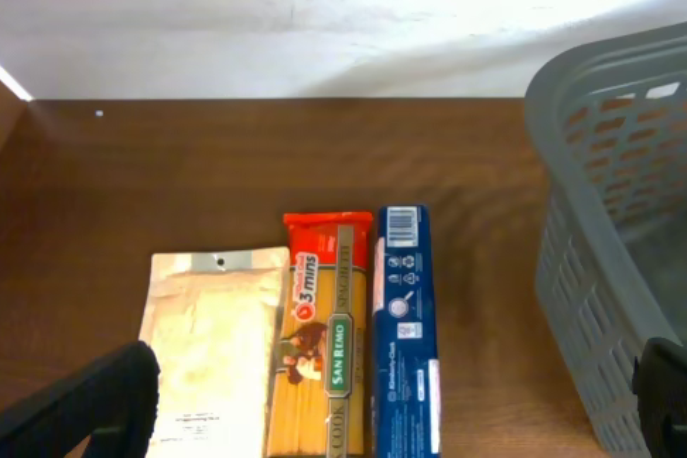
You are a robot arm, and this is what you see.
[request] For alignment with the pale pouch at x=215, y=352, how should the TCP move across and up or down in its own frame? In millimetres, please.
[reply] Aligning the claw with the pale pouch at x=215, y=352 in gripper coordinates takes 200 mm to the left and 263 mm down.
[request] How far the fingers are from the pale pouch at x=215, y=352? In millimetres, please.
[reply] It's 430 mm.
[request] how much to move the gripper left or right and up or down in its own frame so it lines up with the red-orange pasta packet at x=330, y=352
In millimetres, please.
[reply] It's 82 mm to the left and 254 mm down.
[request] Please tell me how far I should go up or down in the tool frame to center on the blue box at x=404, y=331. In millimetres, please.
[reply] The up/down offset of the blue box at x=404, y=331 from the tool axis, in the gripper's frame, is 213 mm down.
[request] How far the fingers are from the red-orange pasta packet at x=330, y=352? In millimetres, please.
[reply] It's 377 mm.
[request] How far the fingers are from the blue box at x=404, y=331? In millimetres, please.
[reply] It's 330 mm.
